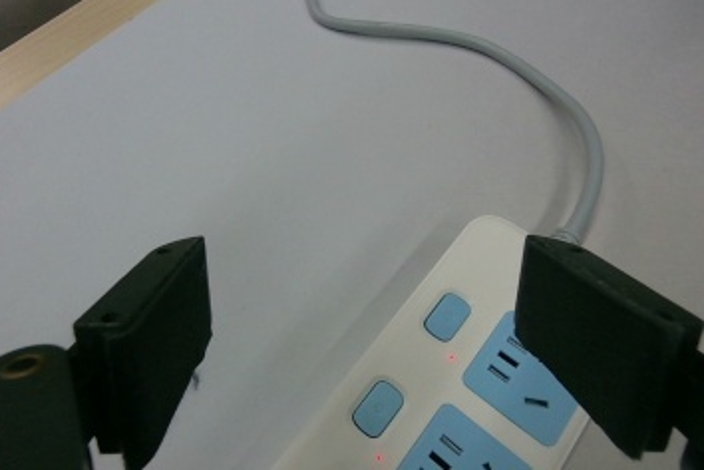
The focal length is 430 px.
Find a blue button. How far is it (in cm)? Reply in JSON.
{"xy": [380, 405], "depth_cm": 15.0}
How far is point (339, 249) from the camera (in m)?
0.212
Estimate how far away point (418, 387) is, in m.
0.152
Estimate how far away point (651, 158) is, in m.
0.226
